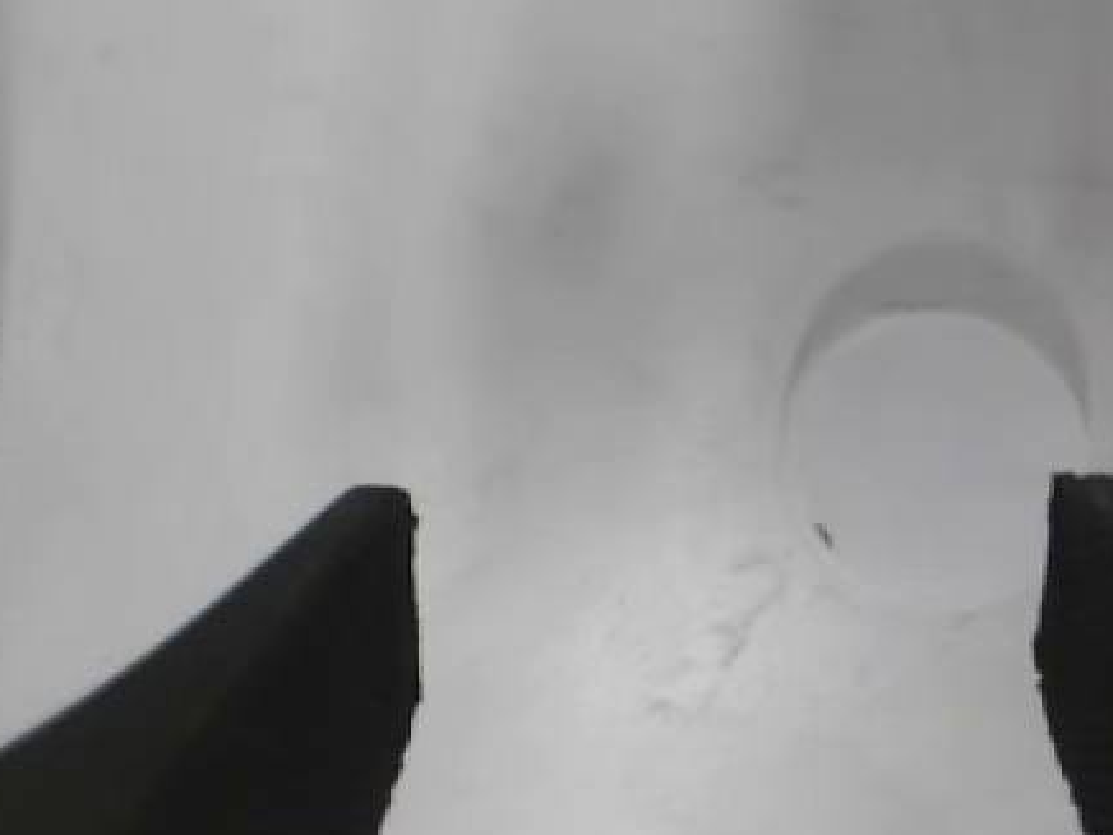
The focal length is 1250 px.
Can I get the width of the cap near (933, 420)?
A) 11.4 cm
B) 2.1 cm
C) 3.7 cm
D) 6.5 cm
C

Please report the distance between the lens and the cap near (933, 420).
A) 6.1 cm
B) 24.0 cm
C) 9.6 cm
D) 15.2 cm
D

